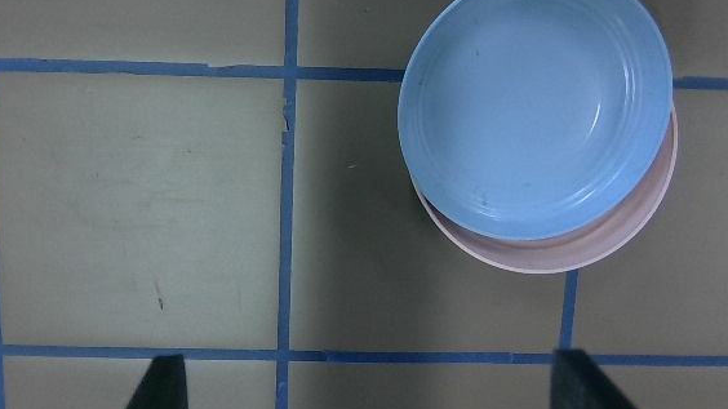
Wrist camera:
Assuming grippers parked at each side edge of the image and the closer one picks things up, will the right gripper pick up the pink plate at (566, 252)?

Yes.

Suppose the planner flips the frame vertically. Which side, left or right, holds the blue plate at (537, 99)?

Right.

